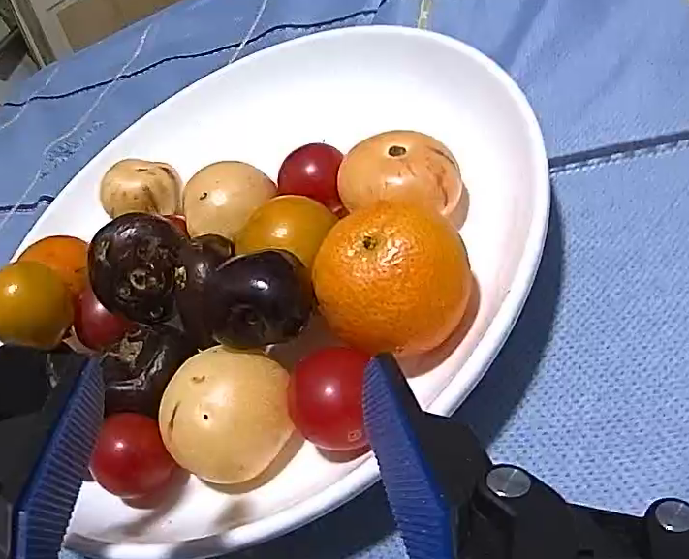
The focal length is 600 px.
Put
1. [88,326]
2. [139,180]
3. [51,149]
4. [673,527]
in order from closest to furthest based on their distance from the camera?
[673,527] → [88,326] → [139,180] → [51,149]

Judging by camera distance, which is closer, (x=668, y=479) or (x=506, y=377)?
(x=668, y=479)

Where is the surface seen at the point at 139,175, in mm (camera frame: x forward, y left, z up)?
(254, 92, 46)

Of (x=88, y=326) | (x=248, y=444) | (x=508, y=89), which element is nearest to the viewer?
(x=248, y=444)

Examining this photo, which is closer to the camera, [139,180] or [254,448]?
[254,448]

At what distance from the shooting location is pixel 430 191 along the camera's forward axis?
0.193m

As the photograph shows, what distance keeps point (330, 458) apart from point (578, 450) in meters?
0.070

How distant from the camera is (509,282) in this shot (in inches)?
6.06

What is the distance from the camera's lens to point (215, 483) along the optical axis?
180 millimetres

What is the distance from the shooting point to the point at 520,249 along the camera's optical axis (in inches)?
6.26

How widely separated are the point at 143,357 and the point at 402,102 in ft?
0.498

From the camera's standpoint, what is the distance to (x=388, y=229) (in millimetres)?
163

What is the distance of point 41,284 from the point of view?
0.670ft

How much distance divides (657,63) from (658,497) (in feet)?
0.581

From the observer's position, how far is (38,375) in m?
0.125

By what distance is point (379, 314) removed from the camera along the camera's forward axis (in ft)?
0.531

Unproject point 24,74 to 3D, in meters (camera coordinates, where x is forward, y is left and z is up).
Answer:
(1.426, 0.887, 0.572)

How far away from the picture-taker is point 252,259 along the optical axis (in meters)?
0.166

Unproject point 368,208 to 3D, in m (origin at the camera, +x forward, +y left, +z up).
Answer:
(0.171, -0.007, 0.020)

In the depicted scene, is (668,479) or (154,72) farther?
(154,72)

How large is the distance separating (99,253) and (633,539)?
189mm

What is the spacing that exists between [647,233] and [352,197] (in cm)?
10.3

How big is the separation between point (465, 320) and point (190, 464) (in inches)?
3.59
